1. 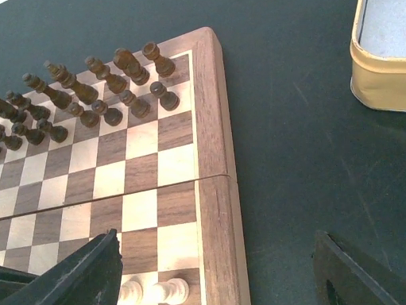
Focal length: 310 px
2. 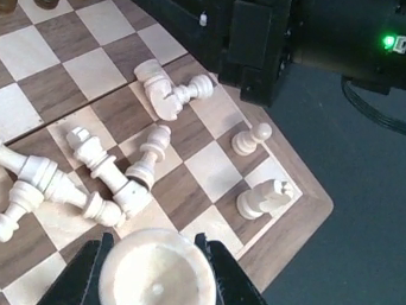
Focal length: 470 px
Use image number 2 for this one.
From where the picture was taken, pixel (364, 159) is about 40.9cm away.
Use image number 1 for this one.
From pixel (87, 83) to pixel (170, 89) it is 10.3cm.
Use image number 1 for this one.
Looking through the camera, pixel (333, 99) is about 22.9cm away.
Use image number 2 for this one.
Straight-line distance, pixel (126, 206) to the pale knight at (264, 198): 8.0cm.
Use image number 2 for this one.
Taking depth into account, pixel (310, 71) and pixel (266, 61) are 24.7cm apart.
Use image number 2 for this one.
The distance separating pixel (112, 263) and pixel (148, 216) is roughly 18.5cm.
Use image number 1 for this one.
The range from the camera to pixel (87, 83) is 31.4cm.
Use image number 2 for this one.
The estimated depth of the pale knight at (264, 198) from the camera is 26.9cm.
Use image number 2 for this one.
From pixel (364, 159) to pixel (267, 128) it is 15.5cm.
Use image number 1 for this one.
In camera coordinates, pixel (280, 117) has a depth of 24.1cm.
